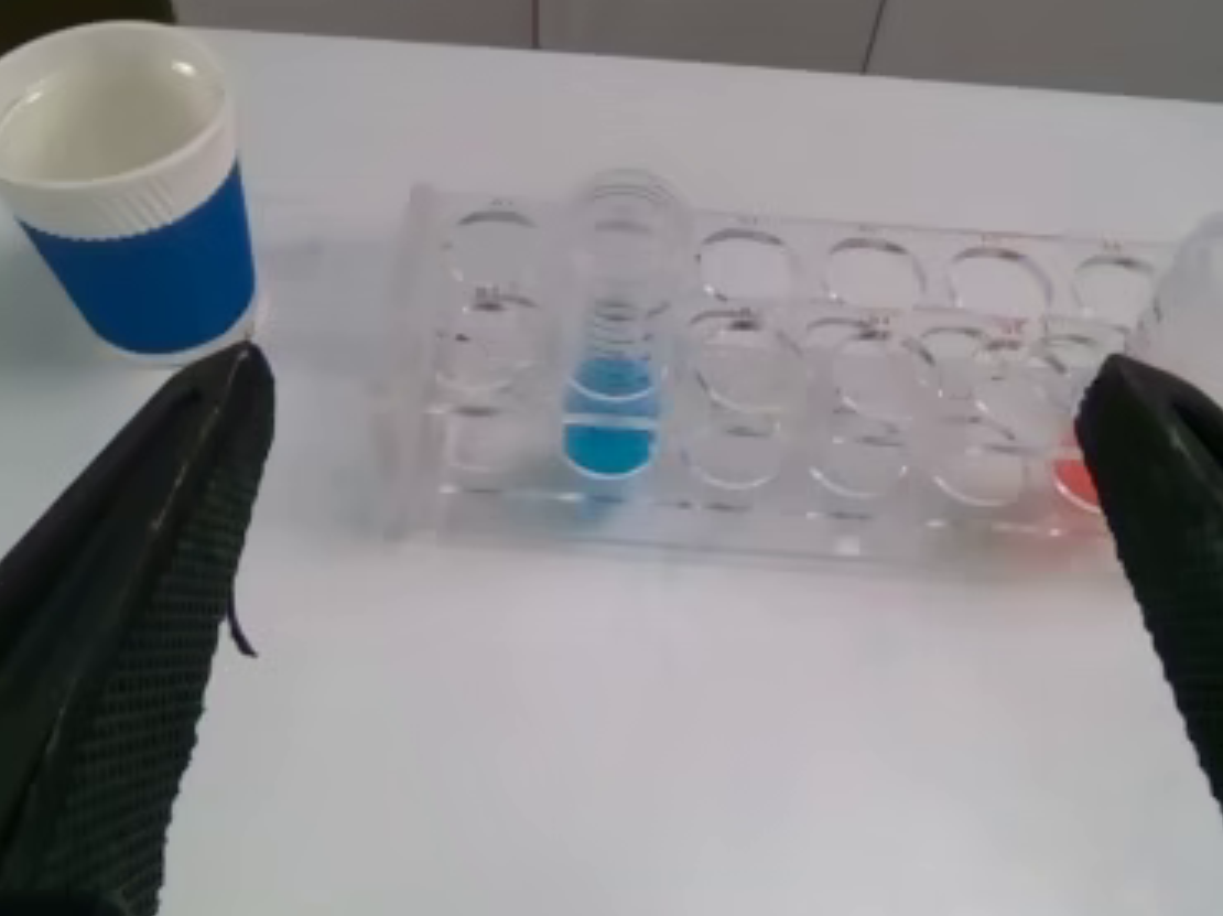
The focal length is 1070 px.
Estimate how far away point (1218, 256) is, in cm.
24.7
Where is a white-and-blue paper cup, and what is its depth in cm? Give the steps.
Position in the image: (100, 110)
Edges: (30, 237), (233, 147)
Size in pixels = sqrt((233 - 30)**2 + (237 - 147)**2) = 222 px
Actual size ~ 6.5 cm
Depth = focal length * actual size / size in pixels = 1070 * 6.5 / 222 = 31.3 cm
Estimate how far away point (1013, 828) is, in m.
0.28
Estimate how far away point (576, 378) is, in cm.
28.6
